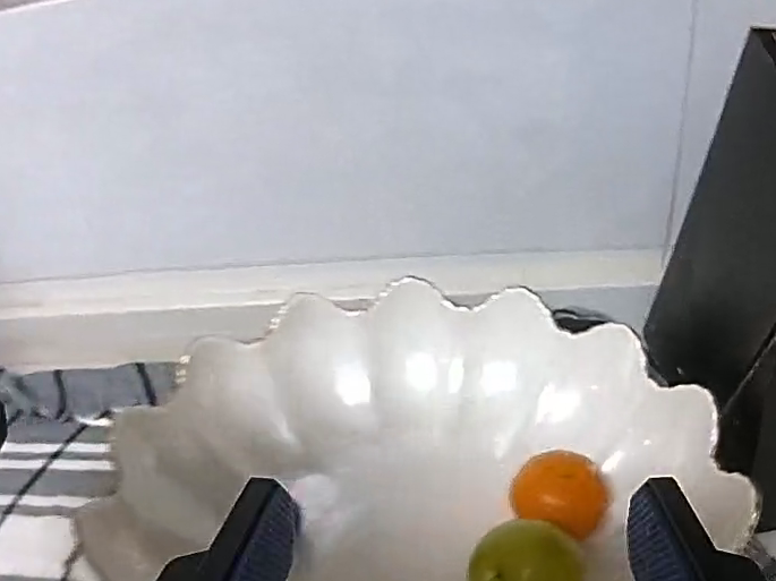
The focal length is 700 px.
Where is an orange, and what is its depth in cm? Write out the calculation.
Location: (561, 490)
Edges: (517, 473), (606, 507)
Apparent span = sqrt((606 - 517)^2 + (507 - 473)^2) = 95 px
Physical span: about 4.5 cm
Depth = focal length * physical span / apparent span = 700 * 4.5 / 95 = 33.2 cm
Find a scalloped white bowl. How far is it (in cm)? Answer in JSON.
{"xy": [397, 419], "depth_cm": 38.5}
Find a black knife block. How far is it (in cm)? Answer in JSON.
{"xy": [756, 291], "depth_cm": 28.5}
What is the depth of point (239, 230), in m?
0.424
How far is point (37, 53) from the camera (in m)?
0.341
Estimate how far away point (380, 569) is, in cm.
31.2
